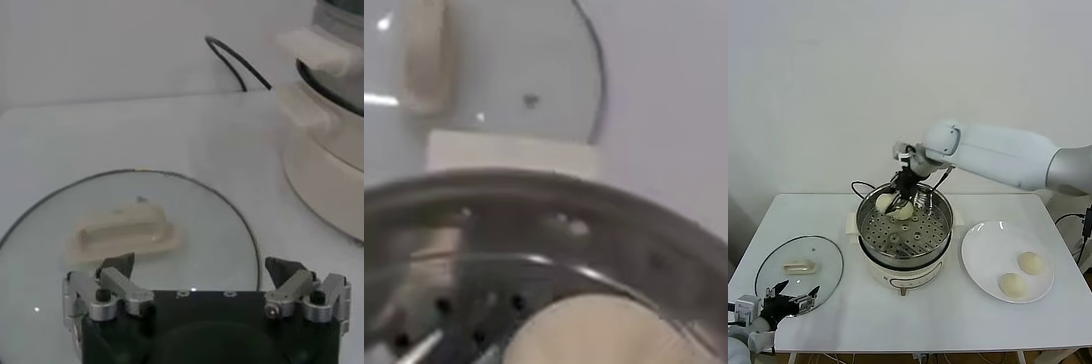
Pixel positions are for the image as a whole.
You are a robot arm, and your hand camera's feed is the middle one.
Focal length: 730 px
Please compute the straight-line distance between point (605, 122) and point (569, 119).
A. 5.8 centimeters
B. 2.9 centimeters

B. 2.9 centimeters

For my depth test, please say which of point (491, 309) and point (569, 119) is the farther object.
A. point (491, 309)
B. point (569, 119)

B. point (569, 119)

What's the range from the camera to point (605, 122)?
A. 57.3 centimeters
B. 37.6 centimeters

A. 57.3 centimeters

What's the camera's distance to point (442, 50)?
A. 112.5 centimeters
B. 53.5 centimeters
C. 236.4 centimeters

B. 53.5 centimeters

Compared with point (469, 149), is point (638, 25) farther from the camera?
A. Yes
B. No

A. Yes

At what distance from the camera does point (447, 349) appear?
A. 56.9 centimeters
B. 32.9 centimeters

B. 32.9 centimeters

